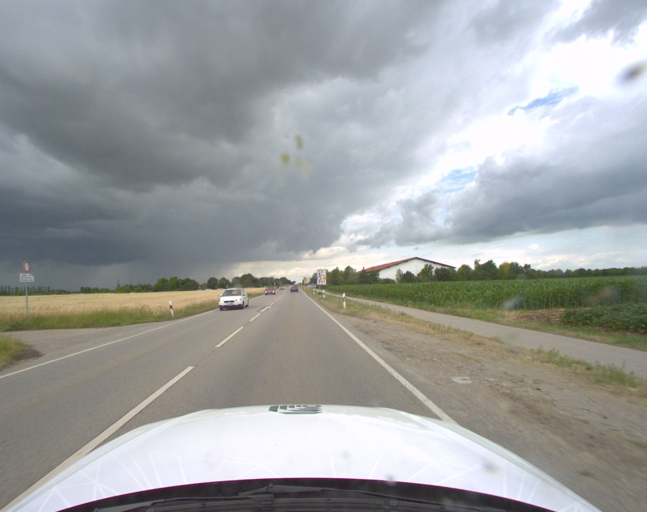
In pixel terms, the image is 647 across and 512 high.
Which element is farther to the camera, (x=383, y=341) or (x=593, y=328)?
(x=593, y=328)

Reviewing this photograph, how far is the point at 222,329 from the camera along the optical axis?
11.0m

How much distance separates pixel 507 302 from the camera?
19.9 m

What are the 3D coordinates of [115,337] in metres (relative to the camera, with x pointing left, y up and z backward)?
(7.41, -2.81, -10.45)

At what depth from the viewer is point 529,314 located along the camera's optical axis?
1542cm

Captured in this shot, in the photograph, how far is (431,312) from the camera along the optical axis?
18534 mm

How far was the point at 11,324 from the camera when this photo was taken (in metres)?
13.3

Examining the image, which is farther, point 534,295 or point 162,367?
point 534,295

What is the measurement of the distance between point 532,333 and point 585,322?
8.14 feet

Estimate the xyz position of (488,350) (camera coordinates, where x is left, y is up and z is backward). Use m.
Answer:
(-3.48, -2.02, -7.13)

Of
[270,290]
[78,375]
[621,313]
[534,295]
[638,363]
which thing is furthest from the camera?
[270,290]

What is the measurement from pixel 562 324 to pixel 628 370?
272 inches

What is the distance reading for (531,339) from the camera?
941 centimetres

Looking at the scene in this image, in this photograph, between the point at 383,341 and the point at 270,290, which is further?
the point at 270,290

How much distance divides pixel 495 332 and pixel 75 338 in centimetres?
1442

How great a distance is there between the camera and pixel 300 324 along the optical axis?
12185 mm

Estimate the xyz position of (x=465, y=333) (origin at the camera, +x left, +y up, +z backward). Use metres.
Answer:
(-4.07, -2.25, -9.67)

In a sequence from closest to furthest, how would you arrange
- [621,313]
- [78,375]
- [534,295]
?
1. [78,375]
2. [621,313]
3. [534,295]

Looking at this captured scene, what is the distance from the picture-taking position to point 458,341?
817 cm

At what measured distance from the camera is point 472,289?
23.4 m

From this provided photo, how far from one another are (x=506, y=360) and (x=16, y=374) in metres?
9.44

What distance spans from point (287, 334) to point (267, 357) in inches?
121

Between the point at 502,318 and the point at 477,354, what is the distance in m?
8.80
